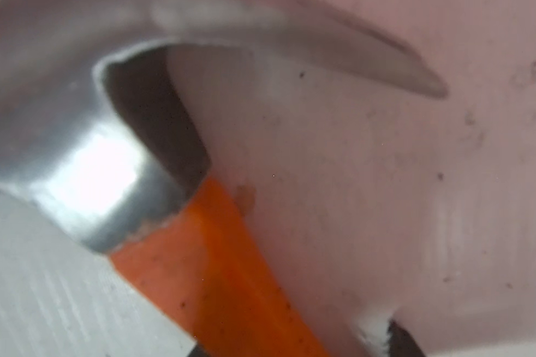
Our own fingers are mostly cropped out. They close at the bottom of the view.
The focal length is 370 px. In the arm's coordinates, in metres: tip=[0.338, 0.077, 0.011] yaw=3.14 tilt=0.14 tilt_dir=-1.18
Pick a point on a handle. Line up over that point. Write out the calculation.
Handle: pixel (195, 264)
Spot straight below the gripper: (309, 352)
Error right in the image ≈ -0.023 m
Error up in the image ≈ 0.032 m
Image right, in the arm's axes = (cos(yaw), sin(yaw)) = (cos(3.14), sin(3.14)) = (-1.000, 0.002)
Image up, in the arm's axes = (-sin(yaw), cos(yaw)) = (-0.002, -1.000)
Move = error right × image right + error up × image up = -0.023 × (-1.000, 0.002) + 0.032 × (-0.002, -1.000) = (0.023, -0.032) m
New position = tip + move = (0.338, 0.077) + (0.023, -0.032) = (0.361, 0.045) m
Distance to move = √(0.023² + (-0.032)²) = 0.039 m
Lined up before the move (within 0.02 m)? 0.039 ≥ 0.02, so no
